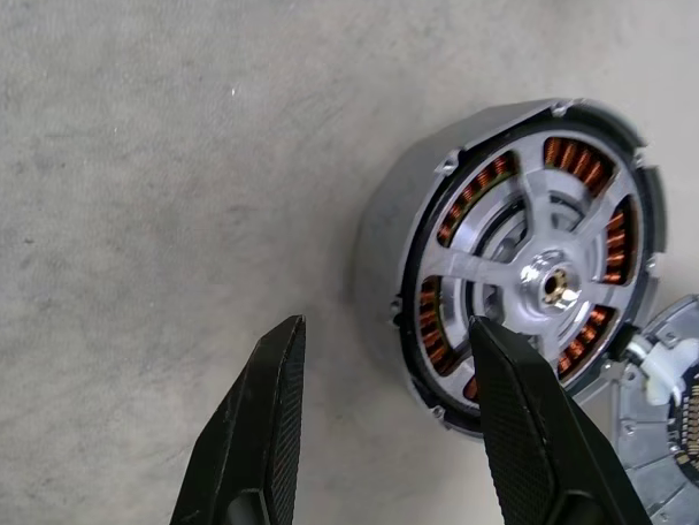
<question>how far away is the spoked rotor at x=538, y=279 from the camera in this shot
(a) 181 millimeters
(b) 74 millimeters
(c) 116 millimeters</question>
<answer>c</answer>
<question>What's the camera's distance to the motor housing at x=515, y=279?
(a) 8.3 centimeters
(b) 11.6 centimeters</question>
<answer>b</answer>
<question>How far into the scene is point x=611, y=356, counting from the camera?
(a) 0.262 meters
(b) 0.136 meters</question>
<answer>b</answer>
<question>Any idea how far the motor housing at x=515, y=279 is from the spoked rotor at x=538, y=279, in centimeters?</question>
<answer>0.6 centimeters</answer>
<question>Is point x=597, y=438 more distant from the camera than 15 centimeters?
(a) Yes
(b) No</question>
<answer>b</answer>
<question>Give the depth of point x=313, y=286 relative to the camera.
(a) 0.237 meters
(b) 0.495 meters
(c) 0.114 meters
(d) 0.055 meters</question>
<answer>c</answer>
